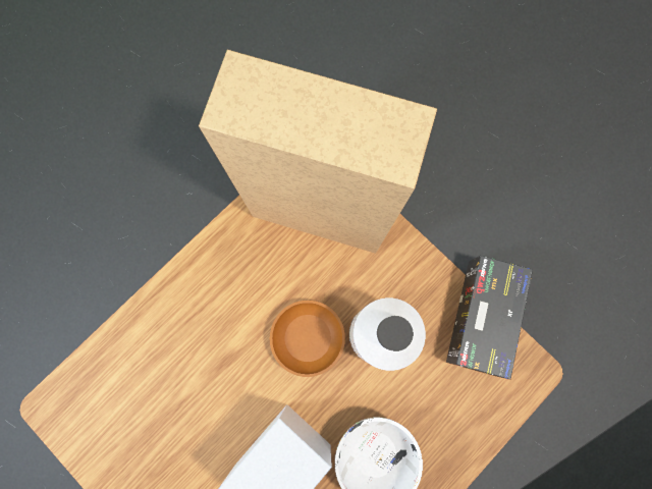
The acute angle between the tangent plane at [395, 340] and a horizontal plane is 0 degrees.
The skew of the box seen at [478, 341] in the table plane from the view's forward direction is 15 degrees.
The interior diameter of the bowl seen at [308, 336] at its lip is 0.075 m.
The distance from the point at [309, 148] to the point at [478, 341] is 0.295 m.
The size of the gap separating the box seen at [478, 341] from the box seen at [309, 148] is 0.103 m.
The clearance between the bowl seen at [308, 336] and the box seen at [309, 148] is 0.073 m.
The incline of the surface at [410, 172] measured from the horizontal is 0 degrees.
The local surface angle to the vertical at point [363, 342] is 36 degrees.
